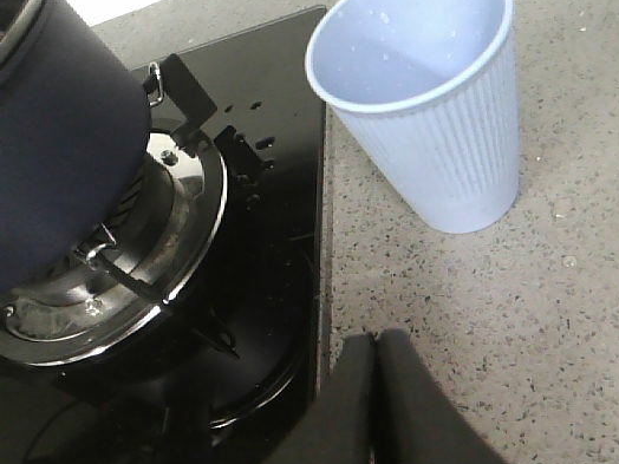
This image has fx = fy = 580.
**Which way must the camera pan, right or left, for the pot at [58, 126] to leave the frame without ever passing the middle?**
Right.

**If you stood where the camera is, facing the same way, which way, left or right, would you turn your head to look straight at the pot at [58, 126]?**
Left.

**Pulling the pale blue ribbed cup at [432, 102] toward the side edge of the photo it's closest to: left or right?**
Right.

